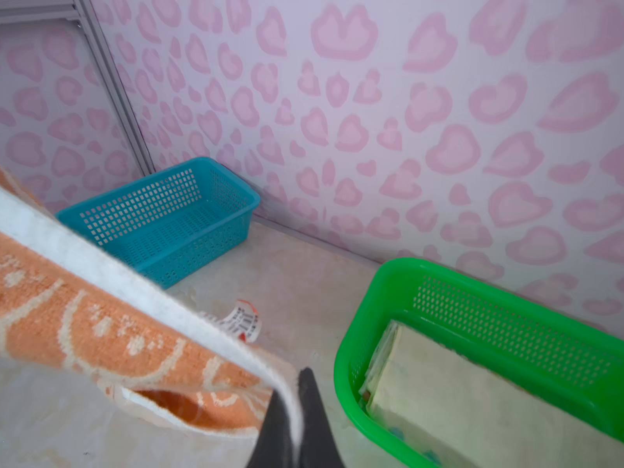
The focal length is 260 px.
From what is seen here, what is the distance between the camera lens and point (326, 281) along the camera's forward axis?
534mm

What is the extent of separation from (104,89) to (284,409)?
0.860 meters

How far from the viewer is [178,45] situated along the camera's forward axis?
0.511m

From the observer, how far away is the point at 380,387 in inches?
13.77

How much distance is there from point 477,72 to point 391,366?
0.378 metres

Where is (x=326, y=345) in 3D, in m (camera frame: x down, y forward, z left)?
(0.176, 0.443, -0.022)

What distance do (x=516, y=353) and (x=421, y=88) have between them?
402 millimetres

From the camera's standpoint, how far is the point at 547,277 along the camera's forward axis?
45.8 cm

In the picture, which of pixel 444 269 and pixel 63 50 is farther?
pixel 63 50

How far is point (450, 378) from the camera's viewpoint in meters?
0.364

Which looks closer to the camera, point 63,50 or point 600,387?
point 600,387

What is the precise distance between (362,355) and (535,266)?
321 millimetres

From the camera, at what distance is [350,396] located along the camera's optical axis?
1.006ft

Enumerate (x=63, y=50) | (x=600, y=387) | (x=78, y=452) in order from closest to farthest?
1. (x=78, y=452)
2. (x=600, y=387)
3. (x=63, y=50)

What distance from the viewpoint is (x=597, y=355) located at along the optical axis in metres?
0.377

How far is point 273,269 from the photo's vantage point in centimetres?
54.9

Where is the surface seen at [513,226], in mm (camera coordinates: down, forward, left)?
(-11, 435, -315)
